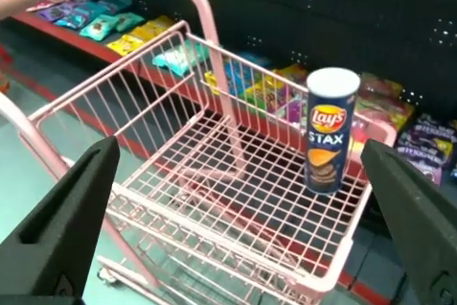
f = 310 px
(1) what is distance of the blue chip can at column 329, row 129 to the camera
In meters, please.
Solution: 0.444m
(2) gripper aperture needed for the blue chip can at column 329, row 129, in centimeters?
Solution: 6.4cm
